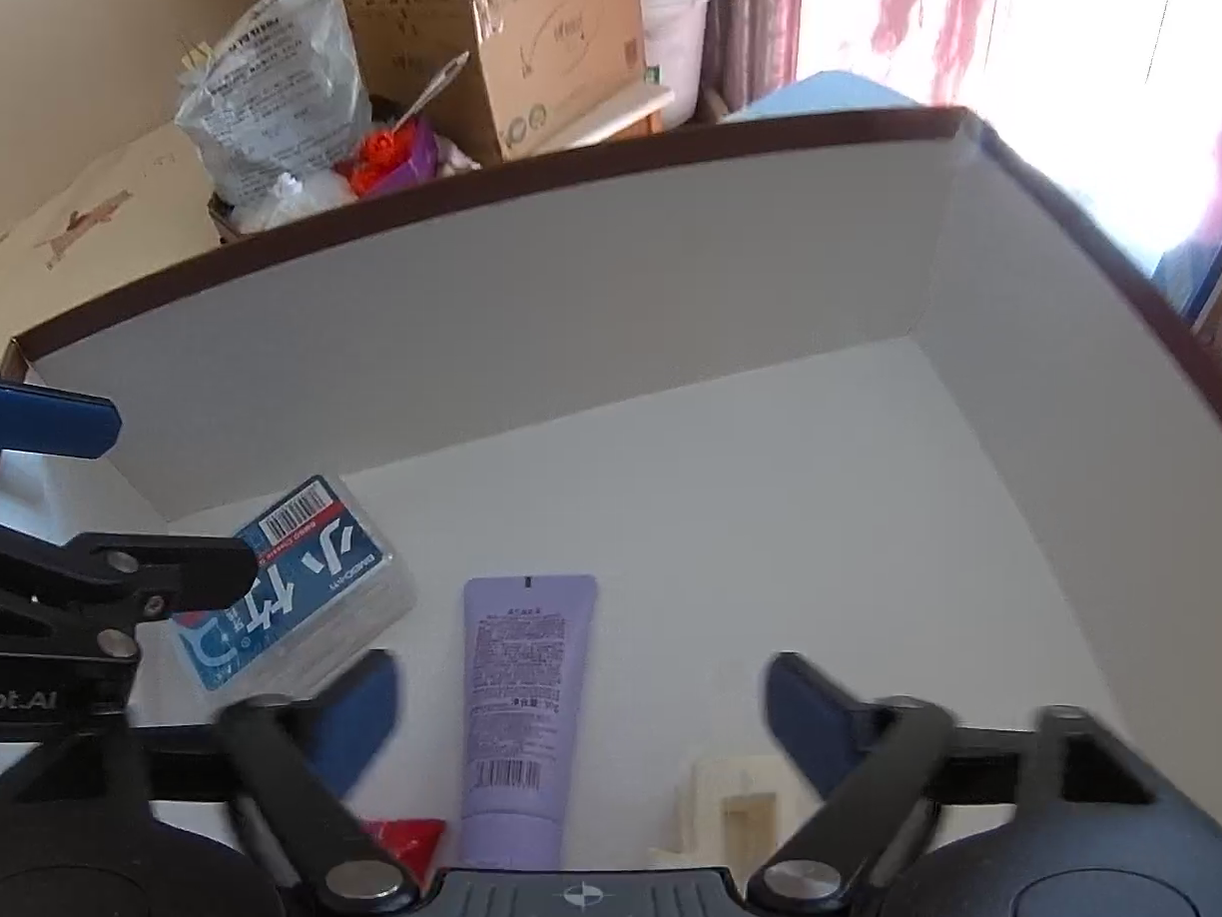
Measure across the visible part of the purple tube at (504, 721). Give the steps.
True size ≈ 3.3 cm
Edges: (466, 721), (576, 723)
Apparent size = √((576 − 466)² + (723 − 721)²) = 110 px
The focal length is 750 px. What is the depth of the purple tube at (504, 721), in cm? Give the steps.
Depth = focal length × true size / apparent size = 750 × 3.3 / 110 = 22.5 cm
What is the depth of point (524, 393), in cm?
28.0
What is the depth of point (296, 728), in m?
0.090
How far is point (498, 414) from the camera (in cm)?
28.6
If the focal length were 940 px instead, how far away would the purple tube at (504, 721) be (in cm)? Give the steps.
Depth = focal length × true size / apparent size = 940 × 3.3 / 110 = 28.2 cm
